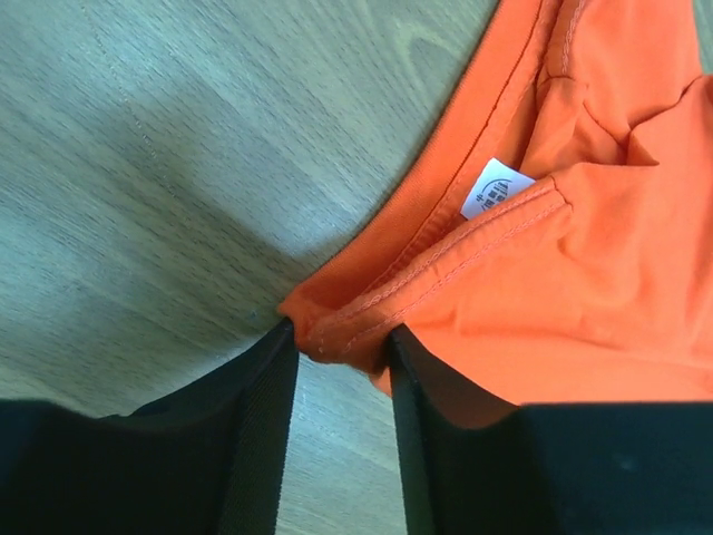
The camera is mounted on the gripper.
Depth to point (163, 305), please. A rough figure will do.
14 centimeters.
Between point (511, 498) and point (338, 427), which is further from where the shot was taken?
Point (338, 427).
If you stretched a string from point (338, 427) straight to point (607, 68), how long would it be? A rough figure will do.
18 centimeters.
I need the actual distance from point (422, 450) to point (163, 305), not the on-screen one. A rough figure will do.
10 centimeters.
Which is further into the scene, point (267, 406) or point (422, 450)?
Point (267, 406).
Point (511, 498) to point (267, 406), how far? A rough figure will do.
7 centimeters.
